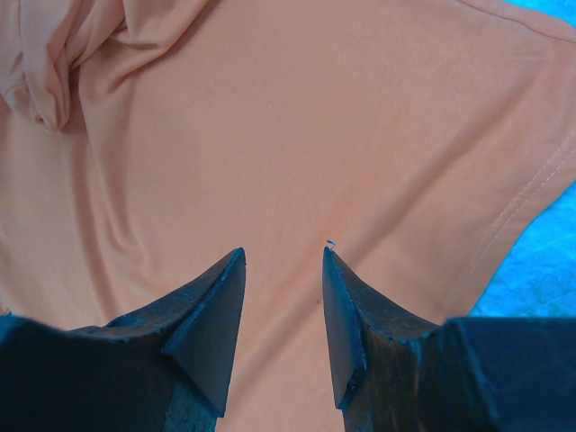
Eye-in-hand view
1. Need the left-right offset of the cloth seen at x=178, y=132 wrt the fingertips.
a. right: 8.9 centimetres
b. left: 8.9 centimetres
b. left: 8.9 centimetres
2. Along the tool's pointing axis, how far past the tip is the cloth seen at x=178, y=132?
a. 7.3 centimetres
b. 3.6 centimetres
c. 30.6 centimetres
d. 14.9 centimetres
d. 14.9 centimetres
